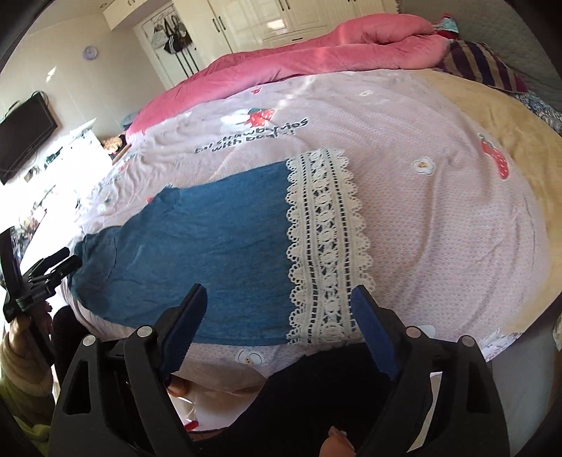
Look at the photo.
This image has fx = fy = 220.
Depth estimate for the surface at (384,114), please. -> 11.6 in
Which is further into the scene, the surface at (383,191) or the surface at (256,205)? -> the surface at (256,205)
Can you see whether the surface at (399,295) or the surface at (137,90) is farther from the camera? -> the surface at (137,90)
